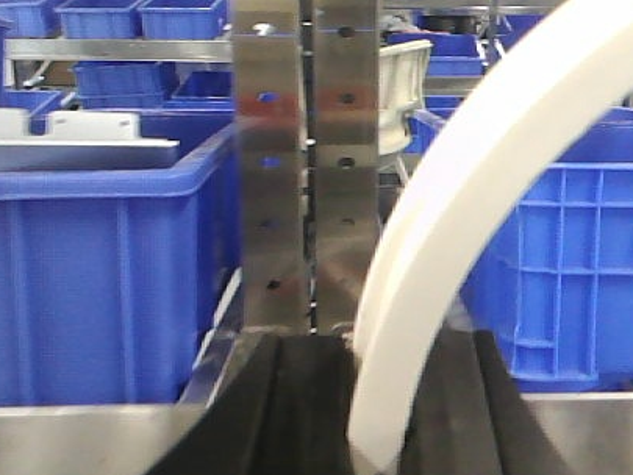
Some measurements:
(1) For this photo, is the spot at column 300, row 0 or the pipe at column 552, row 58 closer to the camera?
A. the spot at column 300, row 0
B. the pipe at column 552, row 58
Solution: B
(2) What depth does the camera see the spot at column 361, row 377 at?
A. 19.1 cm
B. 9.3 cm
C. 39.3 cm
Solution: B
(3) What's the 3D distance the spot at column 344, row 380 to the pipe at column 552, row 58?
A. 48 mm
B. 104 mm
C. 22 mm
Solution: A
